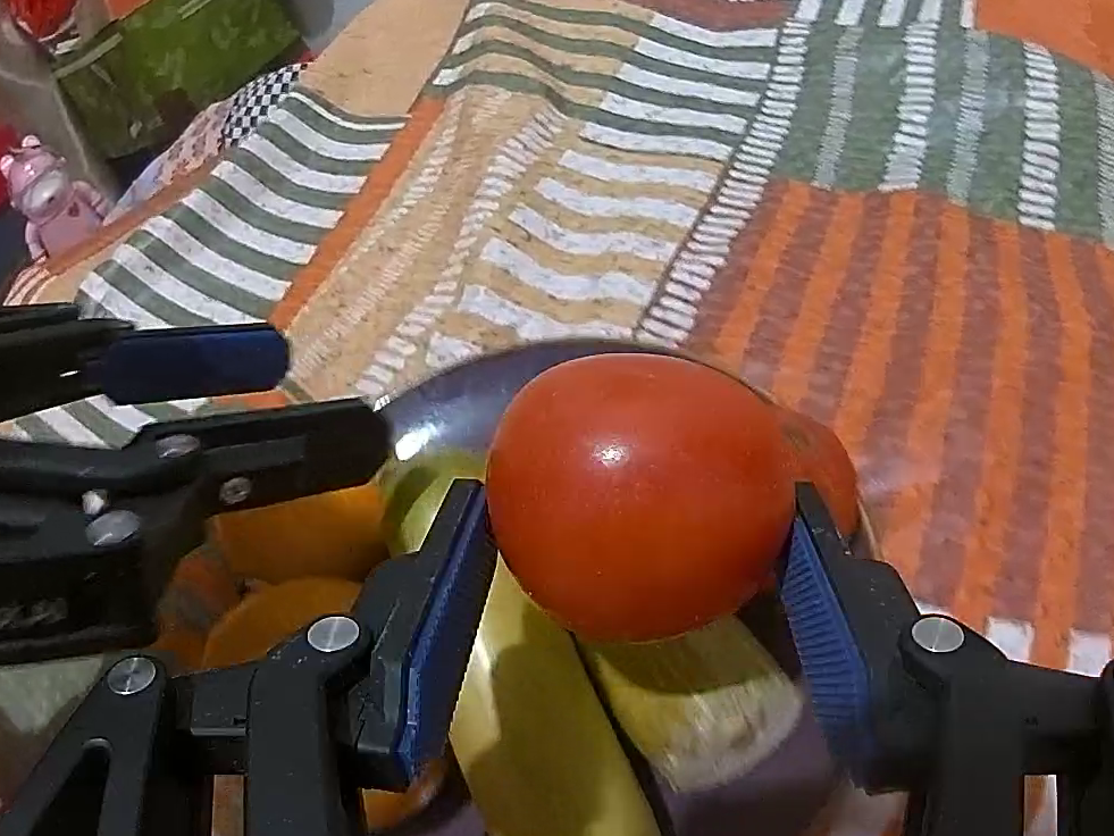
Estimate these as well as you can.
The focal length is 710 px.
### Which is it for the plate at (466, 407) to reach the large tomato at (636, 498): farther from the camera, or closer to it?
Closer.

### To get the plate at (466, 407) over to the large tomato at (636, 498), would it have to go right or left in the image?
Right.

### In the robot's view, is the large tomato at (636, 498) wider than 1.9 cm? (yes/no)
Yes.

